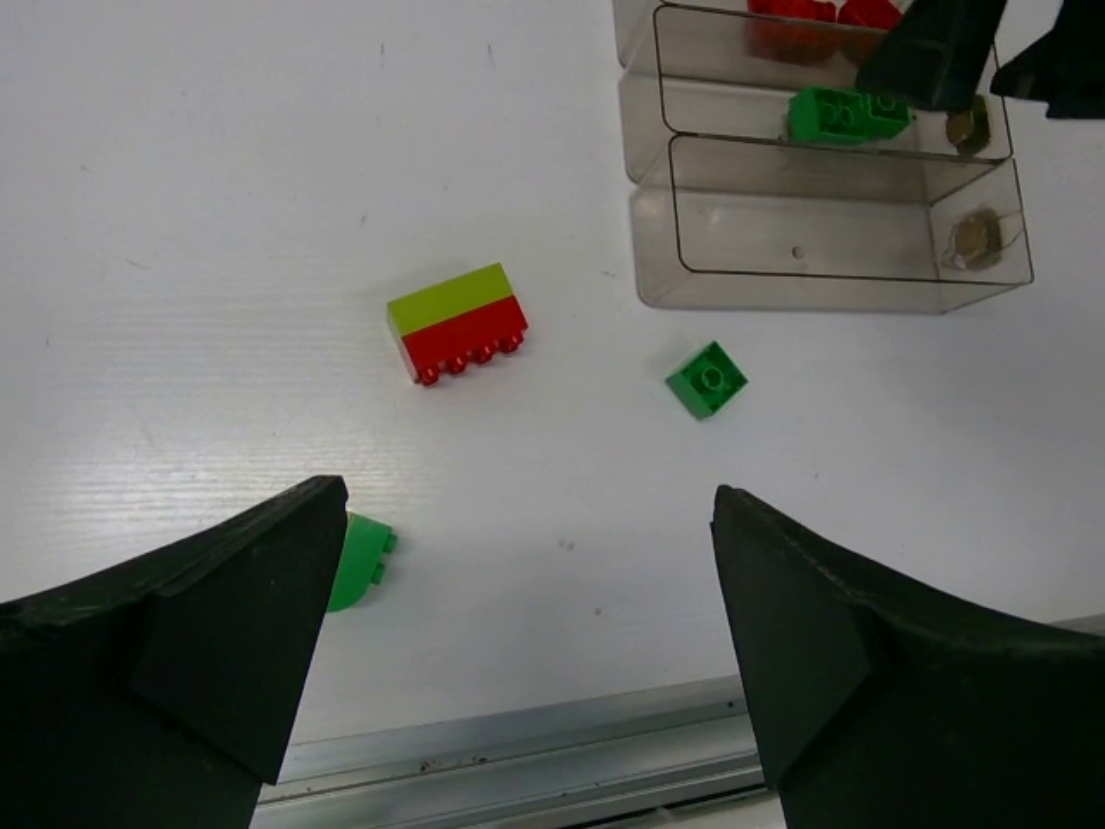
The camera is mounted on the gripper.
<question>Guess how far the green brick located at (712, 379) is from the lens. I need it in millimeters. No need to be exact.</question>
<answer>Approx. 392 millimeters</answer>
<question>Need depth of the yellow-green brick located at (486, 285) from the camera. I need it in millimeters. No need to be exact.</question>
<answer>Approx. 352 millimeters</answer>
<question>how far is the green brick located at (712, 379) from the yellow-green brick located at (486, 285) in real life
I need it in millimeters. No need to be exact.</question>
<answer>Approx. 140 millimeters</answer>
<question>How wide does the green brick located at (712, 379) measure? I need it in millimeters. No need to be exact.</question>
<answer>Approx. 38 millimeters</answer>
